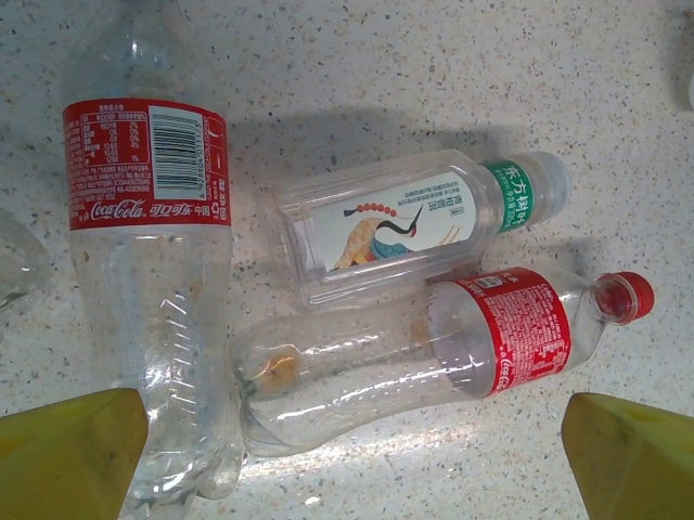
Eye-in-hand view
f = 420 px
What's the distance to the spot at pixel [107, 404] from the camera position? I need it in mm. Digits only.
81
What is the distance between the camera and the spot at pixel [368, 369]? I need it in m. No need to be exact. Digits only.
0.19
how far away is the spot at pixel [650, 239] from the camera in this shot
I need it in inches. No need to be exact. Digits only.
12
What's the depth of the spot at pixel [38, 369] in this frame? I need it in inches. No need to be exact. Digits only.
8
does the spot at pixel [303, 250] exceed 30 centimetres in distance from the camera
no
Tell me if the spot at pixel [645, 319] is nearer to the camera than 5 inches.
no
